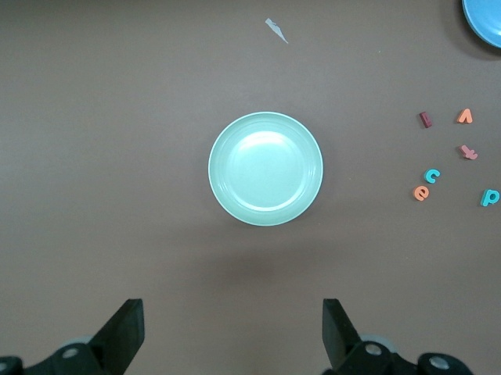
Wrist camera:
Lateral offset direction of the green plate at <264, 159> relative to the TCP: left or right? The lateral correction needed for the green plate at <264, 159> is to the right.
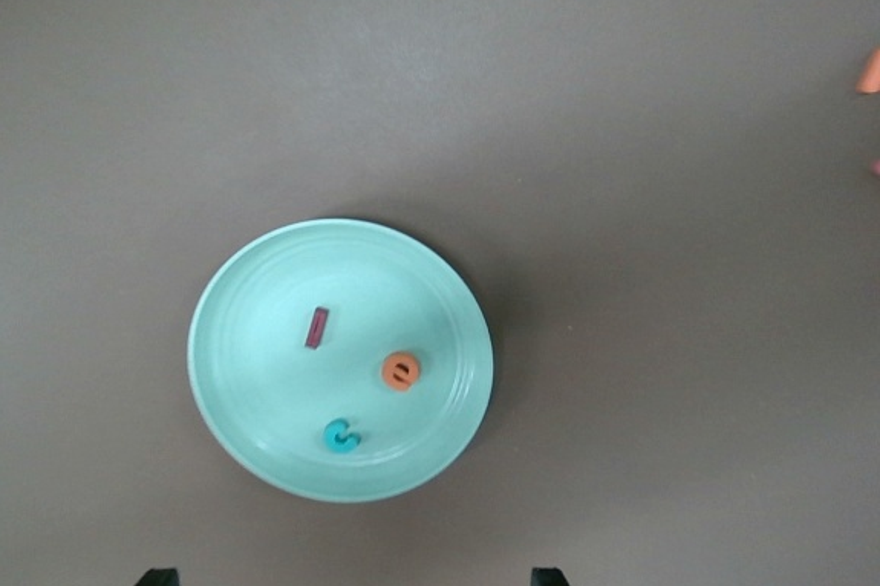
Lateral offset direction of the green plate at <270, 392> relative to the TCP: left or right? The lateral correction needed for the green plate at <270, 392> is to the left.
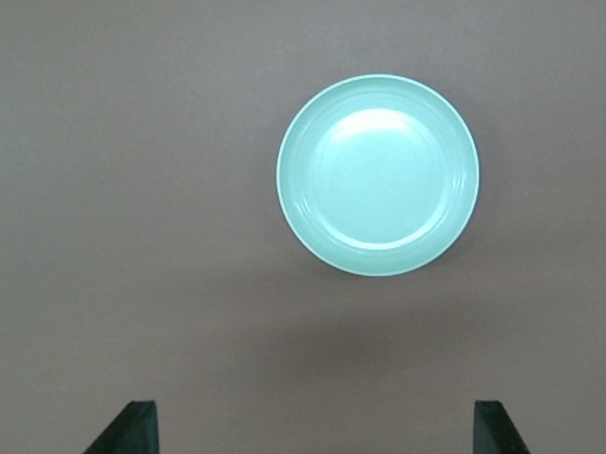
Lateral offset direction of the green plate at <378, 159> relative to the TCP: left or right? The lateral correction needed for the green plate at <378, 159> is to the right.
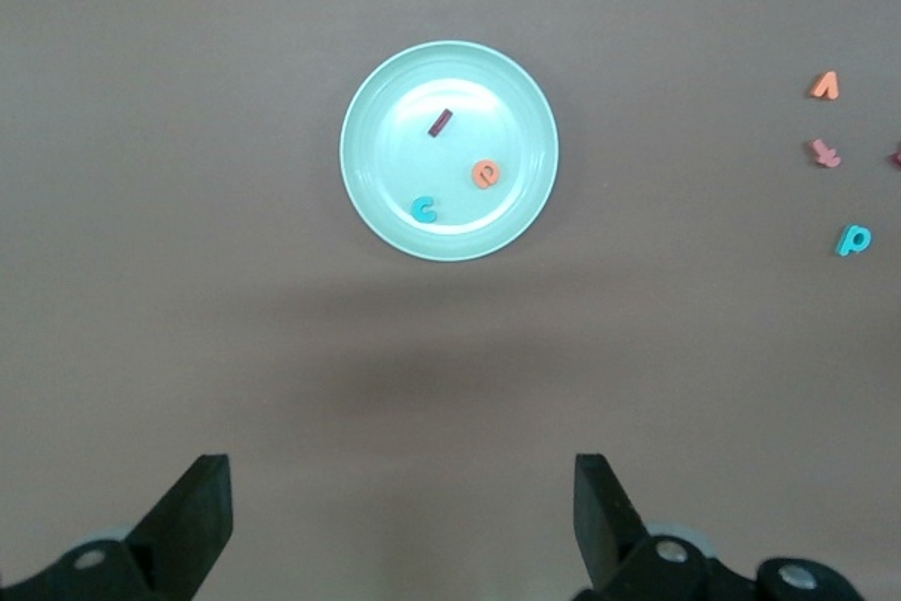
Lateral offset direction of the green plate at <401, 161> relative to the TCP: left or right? The lateral correction needed for the green plate at <401, 161> is to the left.
